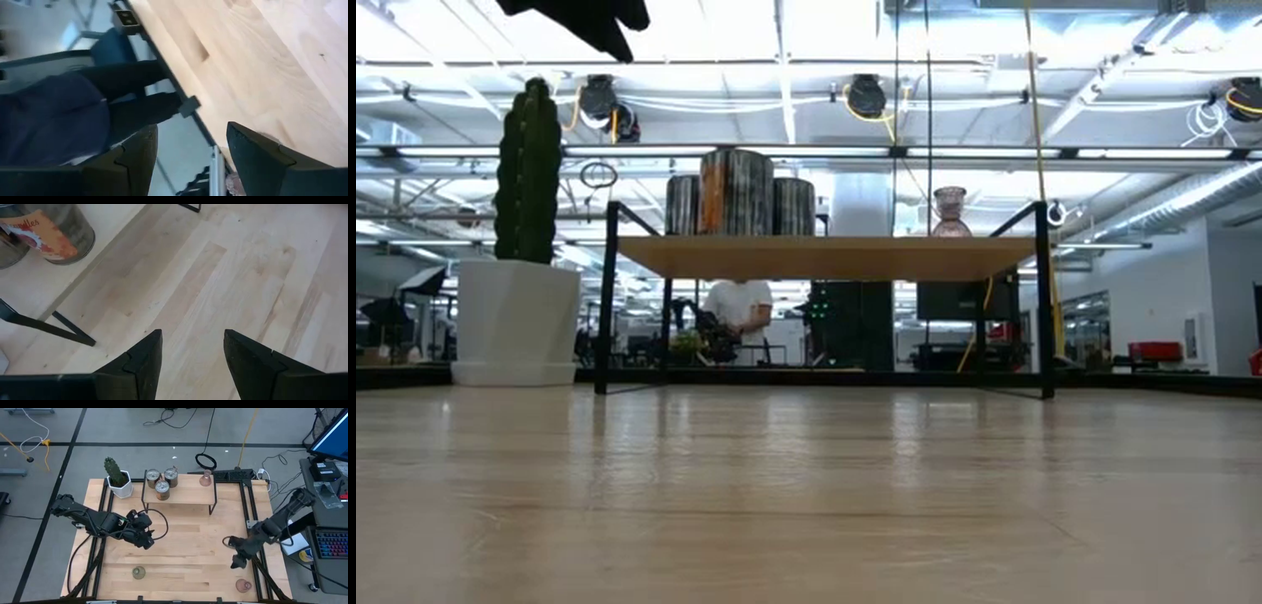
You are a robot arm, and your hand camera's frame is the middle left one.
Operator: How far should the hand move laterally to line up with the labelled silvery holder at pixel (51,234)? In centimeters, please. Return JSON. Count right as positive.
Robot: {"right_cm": -14.4}
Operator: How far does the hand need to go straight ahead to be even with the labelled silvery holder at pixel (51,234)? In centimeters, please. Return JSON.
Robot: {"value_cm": 10.6}
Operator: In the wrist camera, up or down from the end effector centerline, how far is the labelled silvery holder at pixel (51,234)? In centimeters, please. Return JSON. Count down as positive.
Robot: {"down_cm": -6.2}
